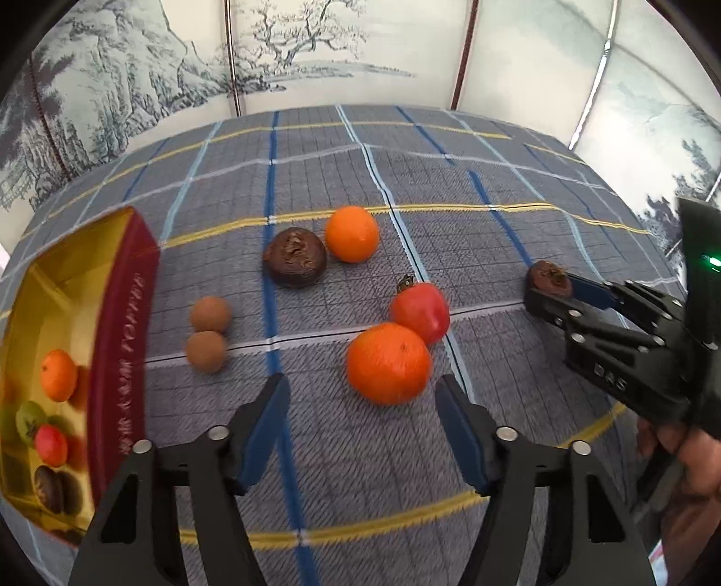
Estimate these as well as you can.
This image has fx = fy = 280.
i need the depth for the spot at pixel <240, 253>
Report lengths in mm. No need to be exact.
About 190 millimetres.
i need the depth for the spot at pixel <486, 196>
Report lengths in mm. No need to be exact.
About 251 millimetres.
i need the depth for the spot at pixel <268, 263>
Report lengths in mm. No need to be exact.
About 164 millimetres.
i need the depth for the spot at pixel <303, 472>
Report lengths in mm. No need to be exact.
About 117 millimetres.
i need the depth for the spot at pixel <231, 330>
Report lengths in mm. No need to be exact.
About 157 millimetres.
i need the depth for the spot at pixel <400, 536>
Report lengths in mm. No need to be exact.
About 101 millimetres.
